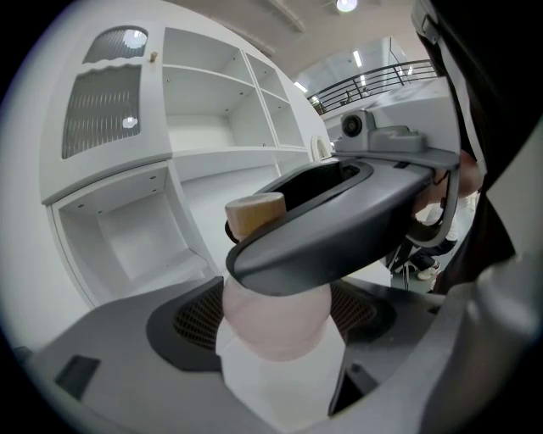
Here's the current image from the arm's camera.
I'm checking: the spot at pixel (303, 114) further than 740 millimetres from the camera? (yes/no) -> yes
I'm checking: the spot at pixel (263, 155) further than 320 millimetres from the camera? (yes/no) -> yes
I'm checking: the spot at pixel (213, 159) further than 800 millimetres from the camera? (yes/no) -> no
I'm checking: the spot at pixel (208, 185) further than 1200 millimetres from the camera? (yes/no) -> no
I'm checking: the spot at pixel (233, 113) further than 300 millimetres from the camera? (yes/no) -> yes
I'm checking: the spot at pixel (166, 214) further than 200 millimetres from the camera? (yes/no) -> yes
